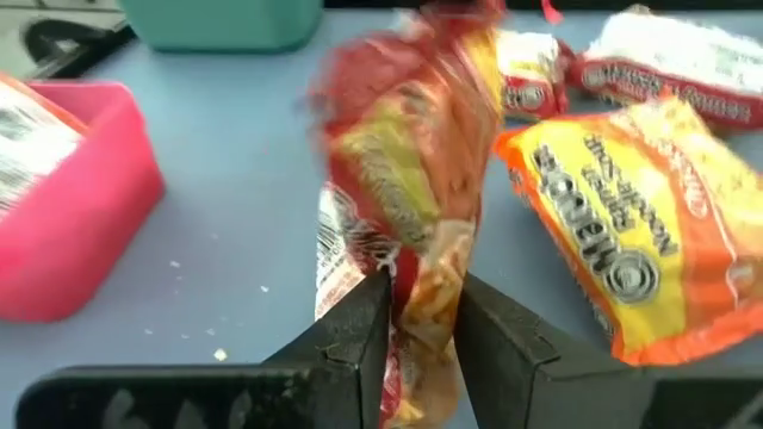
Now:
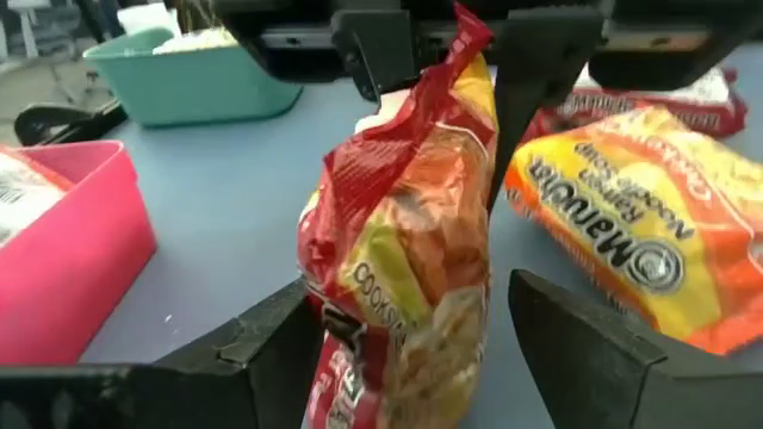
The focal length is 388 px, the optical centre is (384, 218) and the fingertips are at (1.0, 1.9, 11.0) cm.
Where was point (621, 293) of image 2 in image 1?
[595, 298]
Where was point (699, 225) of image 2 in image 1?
[685, 242]
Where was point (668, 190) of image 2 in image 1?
[665, 200]
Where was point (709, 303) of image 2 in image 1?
[675, 317]
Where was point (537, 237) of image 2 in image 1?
[531, 226]
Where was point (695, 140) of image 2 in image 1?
[709, 147]
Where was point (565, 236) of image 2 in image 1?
[556, 232]
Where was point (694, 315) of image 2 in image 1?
[658, 326]
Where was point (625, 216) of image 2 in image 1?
[616, 220]
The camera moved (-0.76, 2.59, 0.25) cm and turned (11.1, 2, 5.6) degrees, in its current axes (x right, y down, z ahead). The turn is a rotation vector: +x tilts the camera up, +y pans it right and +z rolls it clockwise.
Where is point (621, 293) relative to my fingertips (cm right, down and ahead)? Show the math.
In image 1: (595, 298)
Lens distortion: small
Without the rotation = (595, 298) rotated by (-11.1, -2, -5.6) degrees = (600, 356)
Parallax in y = 356 - 293 = 63 px
Pixels from centre = 356 - 218 = 138 px
Depth = (focal length · move down - pixels from centre · move ahead) / parallax = (388 · 2.59 - 138 · 0.25) / 63 = (1004.92 - 34.5) / 63 = 970.42 / 63 = 15.4 cm
Right of the camera ≈ 9.6 cm
Down from the camera ≈ 3.0 cm
Offset = (right, down, depth) - fingertips = (9.6, 3.0, 15.4) - (1.0, 1.9, 11.0) = (8.6, 1.1, 4.4) cm
Between the fingers? no
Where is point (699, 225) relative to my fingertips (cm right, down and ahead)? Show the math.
In image 1: (685, 242)
Lens distortion: small
Without the rotation = (685, 242) rotated by (-11.1, -2, -5.6) degrees = (675, 288)
Parallax in y = 288 - 225 = 63 px
Pixels from centre = 288 - 218 = 70 px
Depth = (focal length · move down - pixels from centre · move ahead) / parallax = (388 · 2.59 - 70 · 0.25) / 63 = (1004.92 - 17.5) / 63 = 987.42 / 63 = 15.7 cm
Right of the camera = (x - centre x) · depth / focal length = (699 - 384) · 15.7 / 388 = 12.7 cm
Down from the camera = (y - centre y) · depth / focal length = (225 - 218) · 15.7 / 388 = 0.3 cm
Offset = (right, down, depth) - fingertips = (12.7, 0.3, 15.7) - (1.0, 1.9, 11.0) = (11.7, -1.6, 4.7) cm
Between the fingers? no
